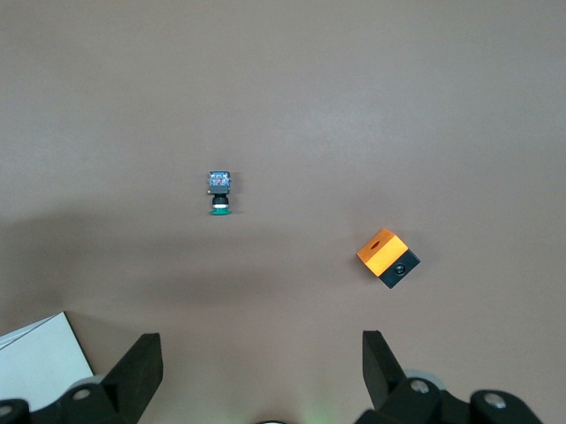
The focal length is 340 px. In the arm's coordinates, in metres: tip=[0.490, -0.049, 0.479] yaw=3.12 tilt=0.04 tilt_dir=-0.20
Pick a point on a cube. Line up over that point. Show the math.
Cube: at (386, 255)
Spot straight below the gripper: (286, 216)
Offset right in the image ≈ 0.168 m
Offset up in the image ≈ -0.058 m
Image right, in the arm's axes = (cos(yaw), sin(yaw)) = (cos(3.12), sin(3.12)) = (-1.000, 0.022)
Image up, in the arm's axes = (-sin(yaw), cos(yaw)) = (-0.022, -1.000)
Move = offset right · image right + offset up · image up = 0.168 · (-1.000, 0.022) + (-0.058) · (-0.022, -1.000) = (-0.167, 0.062) m
Target = tip + move = (0.490, -0.049) + (-0.167, 0.062) = (0.323, 0.013) m
Length of the move = √((-0.167)² + 0.062²) = 0.178 m
Lined up before the move (within 0.02 m)? 0.178 ≥ 0.02, so no
